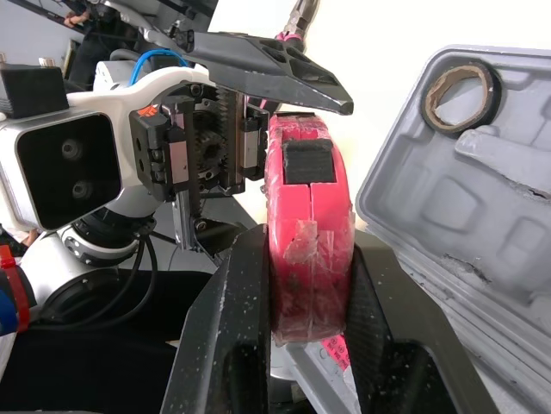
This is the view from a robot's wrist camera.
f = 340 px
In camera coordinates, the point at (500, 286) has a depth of 17 centimetres.
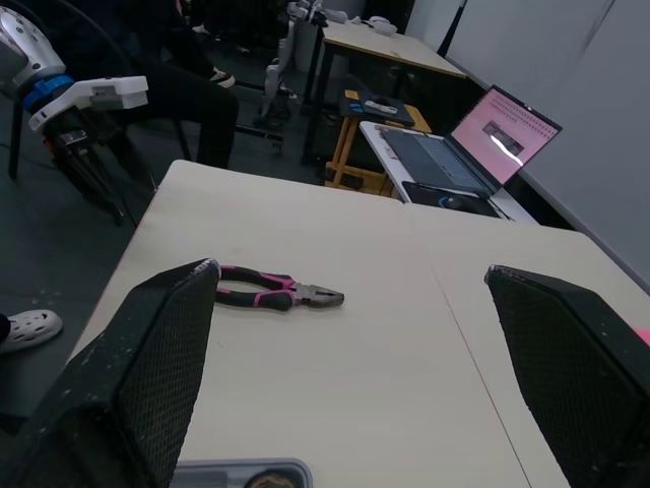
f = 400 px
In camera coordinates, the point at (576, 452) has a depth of 7 centimetres.
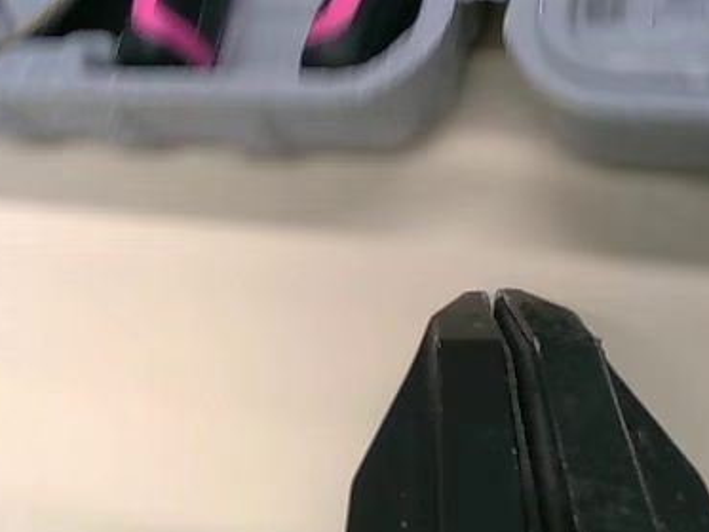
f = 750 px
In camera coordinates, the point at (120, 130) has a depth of 13 centimetres.
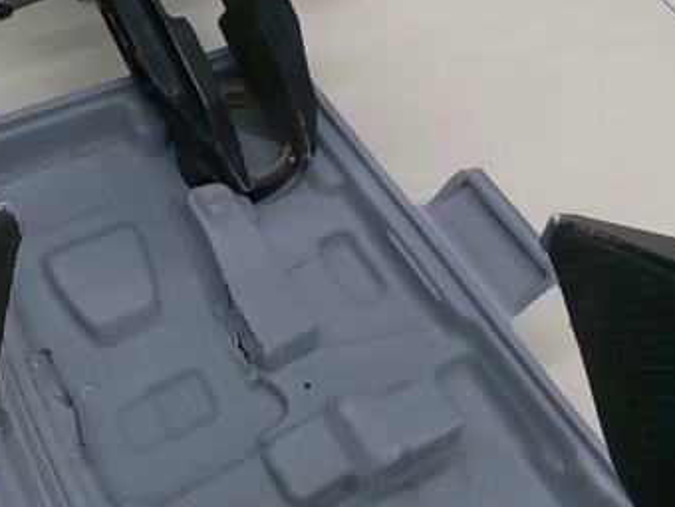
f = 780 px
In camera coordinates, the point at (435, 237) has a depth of 23 centimetres.
